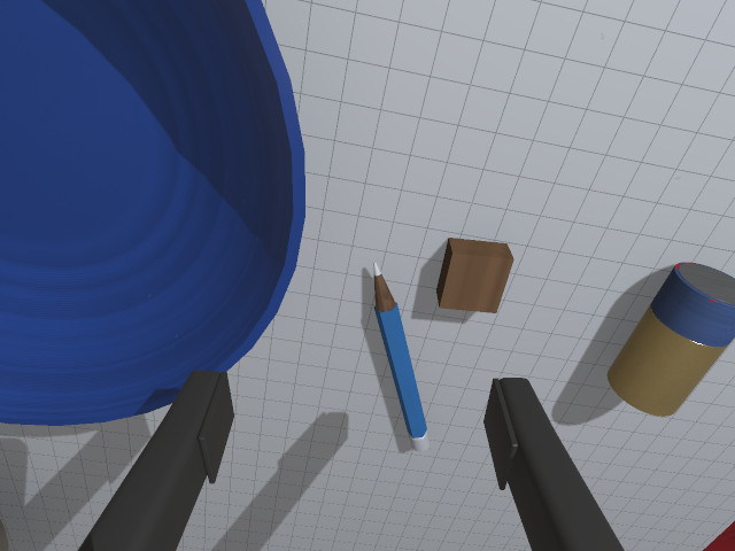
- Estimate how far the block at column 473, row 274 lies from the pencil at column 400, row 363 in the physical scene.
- 48 mm
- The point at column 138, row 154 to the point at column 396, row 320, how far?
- 99 mm
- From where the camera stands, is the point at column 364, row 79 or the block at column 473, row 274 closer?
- the point at column 364, row 79
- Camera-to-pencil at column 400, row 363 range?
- 190 mm
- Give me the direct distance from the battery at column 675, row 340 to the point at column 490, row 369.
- 66 mm
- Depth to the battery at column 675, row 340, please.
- 164 mm
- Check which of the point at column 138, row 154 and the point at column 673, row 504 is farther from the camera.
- the point at column 673, row 504
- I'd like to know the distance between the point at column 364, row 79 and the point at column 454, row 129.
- 30 mm
